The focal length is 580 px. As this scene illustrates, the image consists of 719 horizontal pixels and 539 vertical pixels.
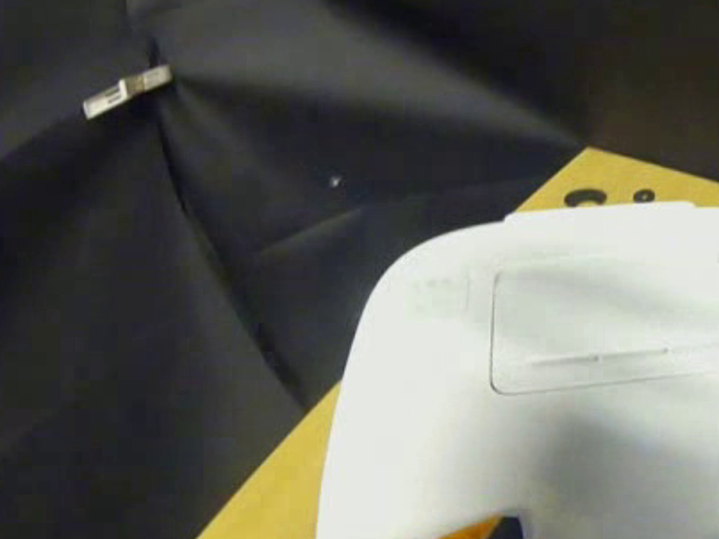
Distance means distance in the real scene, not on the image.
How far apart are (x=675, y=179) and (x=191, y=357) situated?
25.85 inches

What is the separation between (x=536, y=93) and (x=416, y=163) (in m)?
0.188

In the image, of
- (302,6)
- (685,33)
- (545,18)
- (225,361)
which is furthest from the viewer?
(225,361)

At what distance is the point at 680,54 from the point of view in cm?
38.4

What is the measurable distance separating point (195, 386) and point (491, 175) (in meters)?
0.511

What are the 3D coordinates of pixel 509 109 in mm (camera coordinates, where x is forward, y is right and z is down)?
(591, 152, -199)

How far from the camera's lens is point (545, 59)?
0.497 metres

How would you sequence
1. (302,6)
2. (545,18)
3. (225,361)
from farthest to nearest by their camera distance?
1. (225,361)
2. (302,6)
3. (545,18)

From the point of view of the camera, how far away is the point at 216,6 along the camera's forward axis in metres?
0.578

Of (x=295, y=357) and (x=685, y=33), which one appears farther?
(x=295, y=357)

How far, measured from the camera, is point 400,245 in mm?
789

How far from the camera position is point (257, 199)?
0.719m

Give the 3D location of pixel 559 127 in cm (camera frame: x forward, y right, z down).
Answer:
(58.7, 21.0, -18.0)

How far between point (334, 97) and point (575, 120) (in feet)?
0.921

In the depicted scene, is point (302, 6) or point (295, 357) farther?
point (295, 357)

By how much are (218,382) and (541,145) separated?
0.558 meters

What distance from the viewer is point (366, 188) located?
736mm

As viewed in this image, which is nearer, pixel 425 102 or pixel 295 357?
pixel 425 102

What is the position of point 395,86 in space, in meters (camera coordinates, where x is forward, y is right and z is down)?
(0.621, 0.024, -0.228)

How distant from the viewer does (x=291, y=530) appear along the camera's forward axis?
0.372 meters

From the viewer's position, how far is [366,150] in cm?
69.6

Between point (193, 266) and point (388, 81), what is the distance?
34.2 cm

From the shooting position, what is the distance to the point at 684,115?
44.4cm
